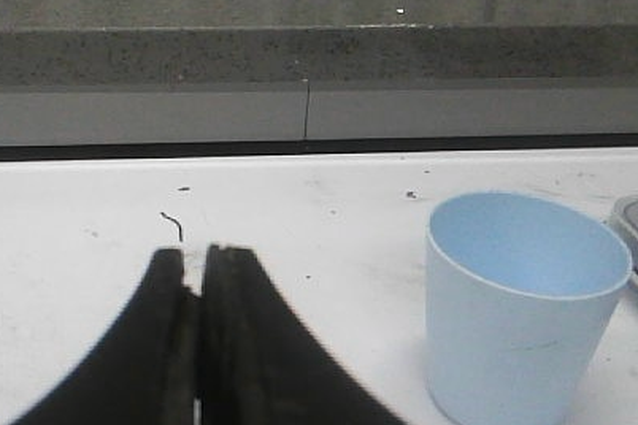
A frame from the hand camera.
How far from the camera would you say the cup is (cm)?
Somewhere near 28.3cm.
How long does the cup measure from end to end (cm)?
My estimate is 10.3cm.
